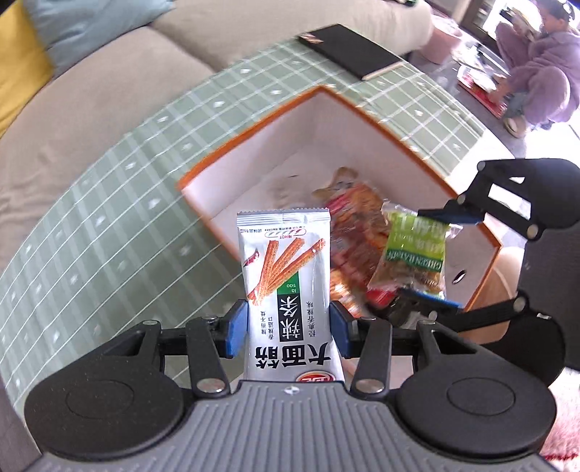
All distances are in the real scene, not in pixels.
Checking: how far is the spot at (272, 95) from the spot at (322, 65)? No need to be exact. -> 14 centimetres.
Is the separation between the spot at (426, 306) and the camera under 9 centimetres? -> No.
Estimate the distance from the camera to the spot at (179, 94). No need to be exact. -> 45 centimetres.
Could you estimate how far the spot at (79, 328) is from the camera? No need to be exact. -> 30 centimetres.
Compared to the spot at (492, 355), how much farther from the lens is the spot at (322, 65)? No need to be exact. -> 40 centimetres.
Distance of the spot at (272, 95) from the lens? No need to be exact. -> 43 centimetres.
